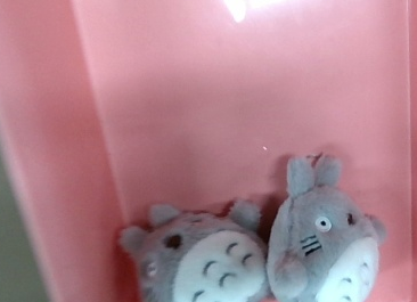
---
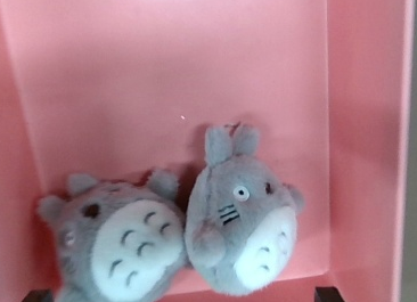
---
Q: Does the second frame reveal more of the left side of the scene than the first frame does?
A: no
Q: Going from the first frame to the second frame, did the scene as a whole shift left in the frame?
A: yes
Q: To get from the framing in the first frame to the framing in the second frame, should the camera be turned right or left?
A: right
